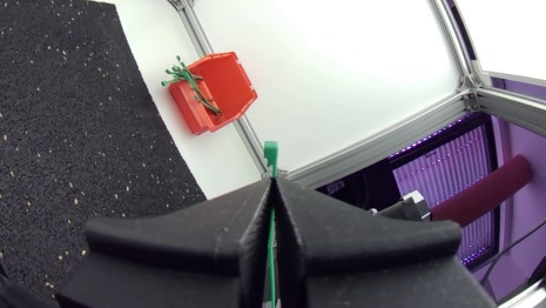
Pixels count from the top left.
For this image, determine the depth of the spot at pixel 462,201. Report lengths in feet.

6.5

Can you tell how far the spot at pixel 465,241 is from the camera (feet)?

9.2

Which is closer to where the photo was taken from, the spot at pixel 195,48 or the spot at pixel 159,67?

spot at pixel 159,67

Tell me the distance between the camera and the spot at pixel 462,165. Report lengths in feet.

8.0

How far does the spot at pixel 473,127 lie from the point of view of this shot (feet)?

7.3

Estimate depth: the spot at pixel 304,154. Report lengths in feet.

2.9

